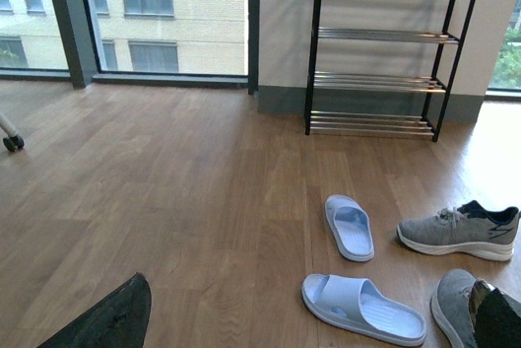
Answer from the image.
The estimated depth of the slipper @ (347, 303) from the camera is 0.709 m.
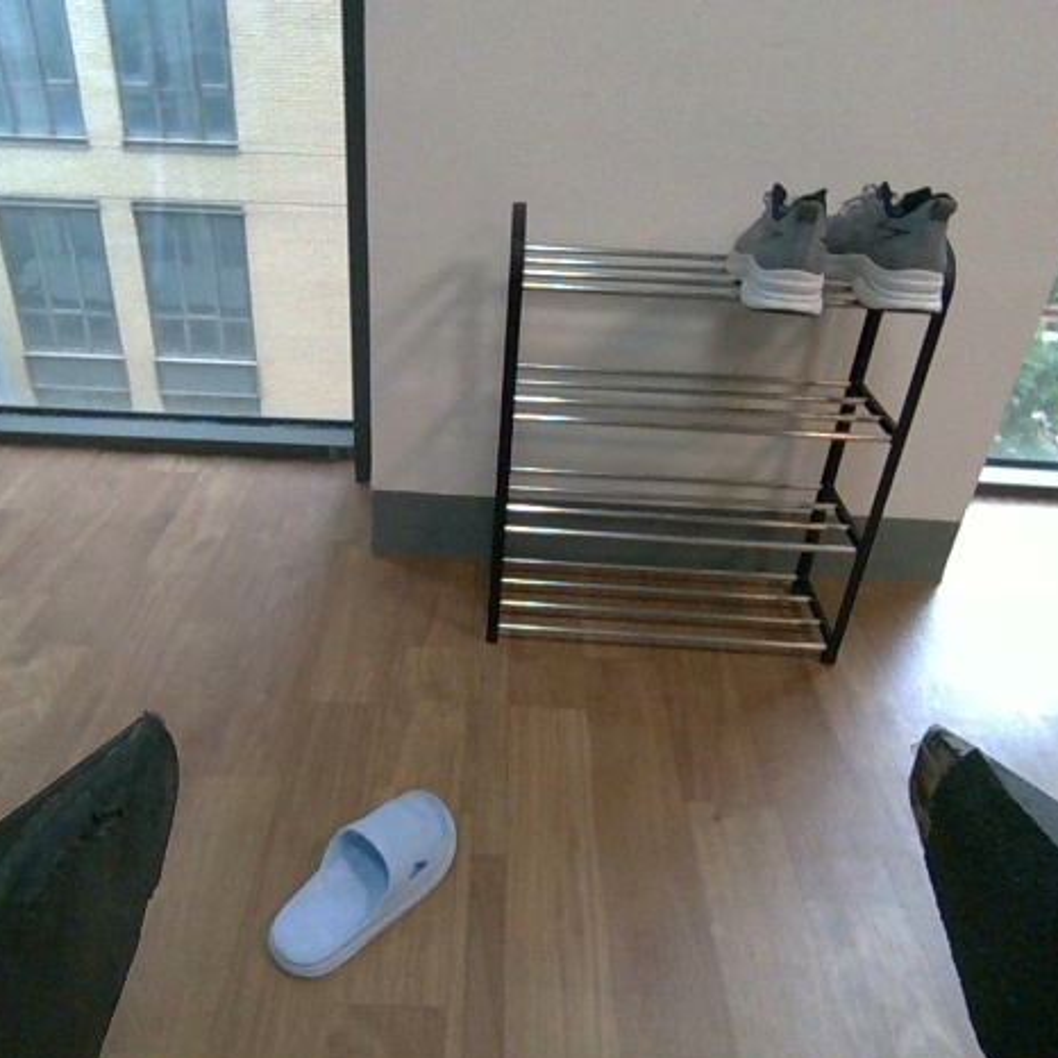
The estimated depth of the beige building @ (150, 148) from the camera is 1.655 m.
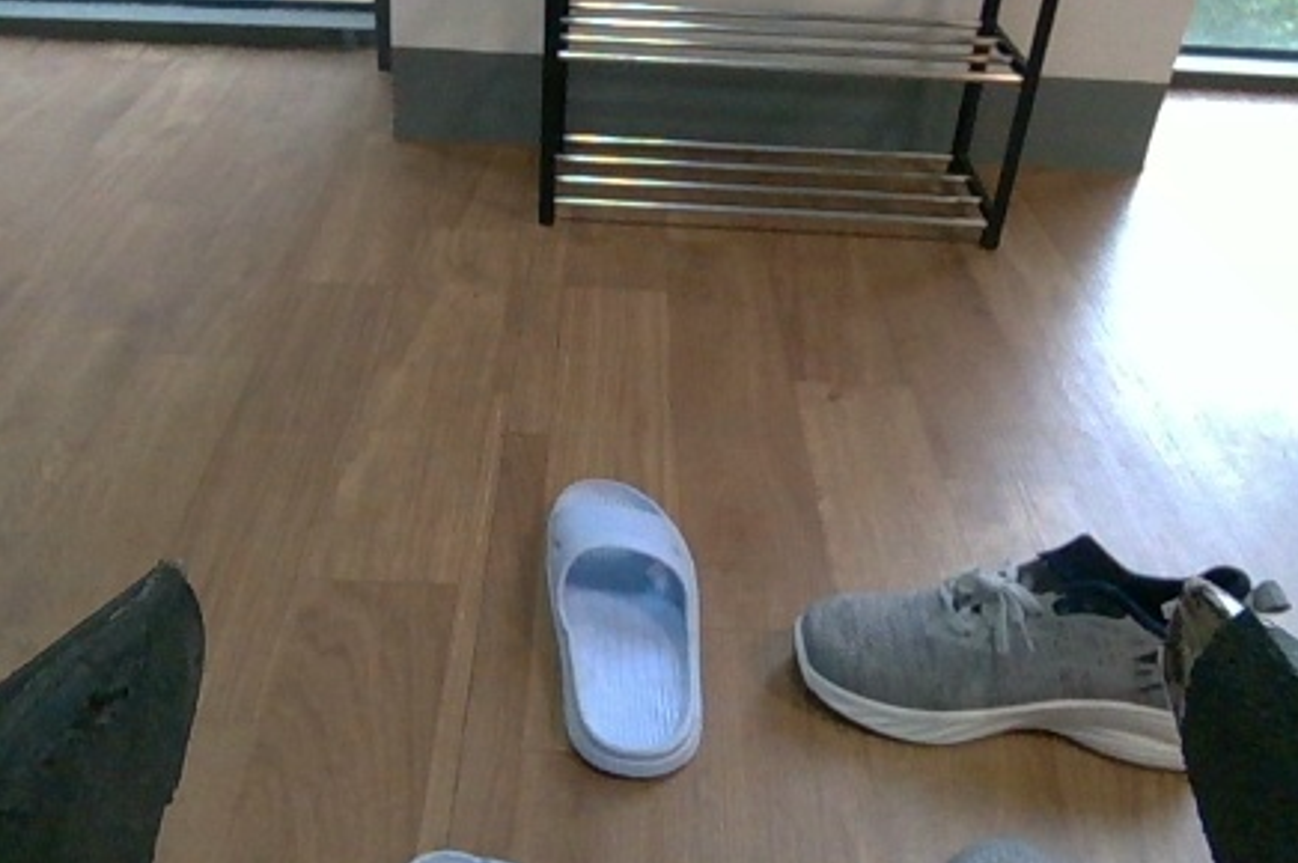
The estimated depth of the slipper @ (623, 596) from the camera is 0.757 m.
